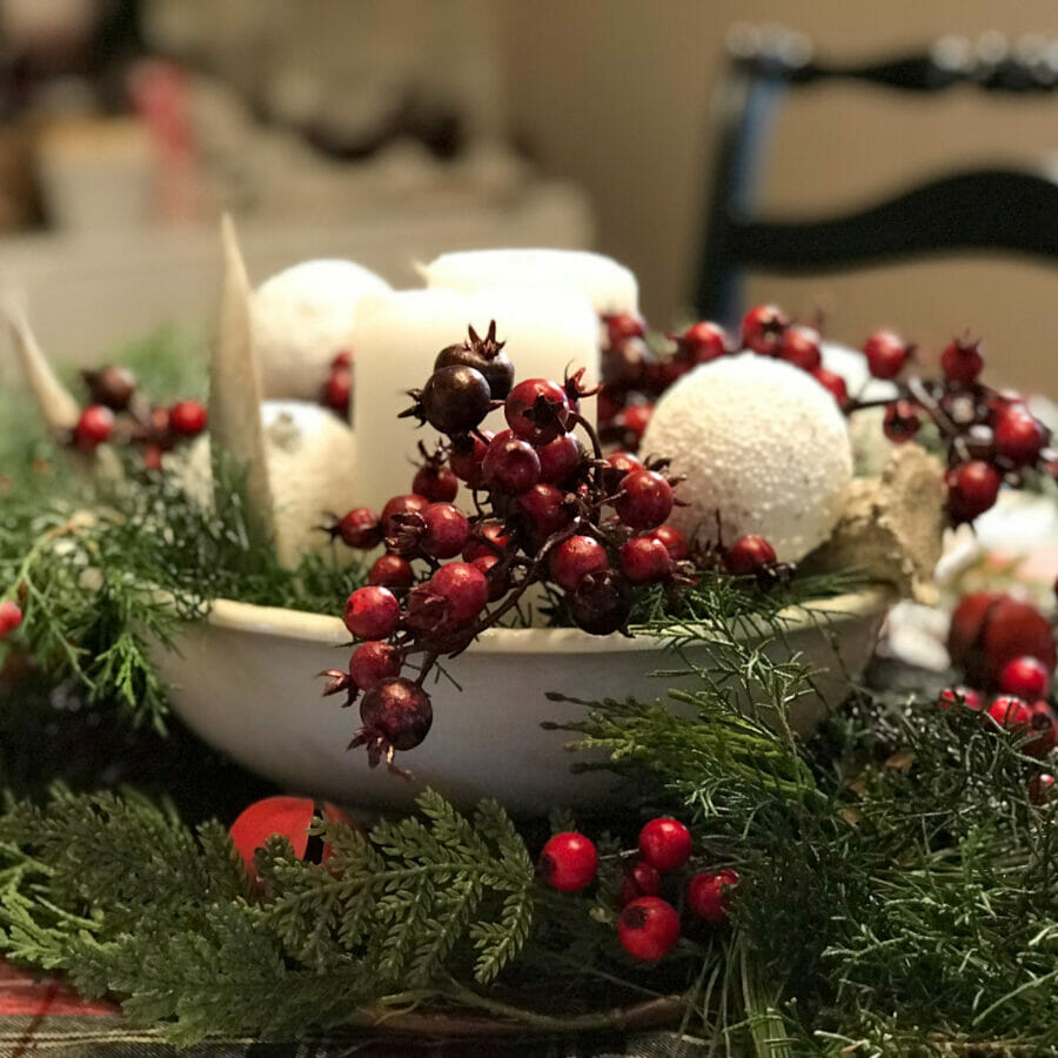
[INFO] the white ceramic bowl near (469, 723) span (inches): 8
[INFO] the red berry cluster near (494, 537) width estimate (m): 0.11
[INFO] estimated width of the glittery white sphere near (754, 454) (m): 0.07
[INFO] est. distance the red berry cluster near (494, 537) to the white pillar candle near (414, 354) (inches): 4
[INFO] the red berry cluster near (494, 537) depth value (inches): 22
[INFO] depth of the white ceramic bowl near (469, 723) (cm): 60
